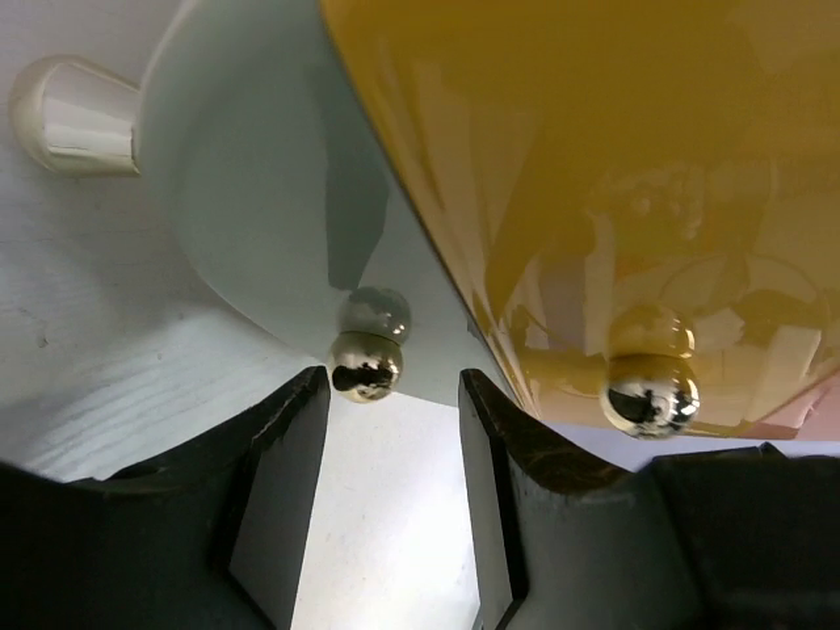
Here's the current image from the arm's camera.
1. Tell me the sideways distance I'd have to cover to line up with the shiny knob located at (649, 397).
59 mm to the right
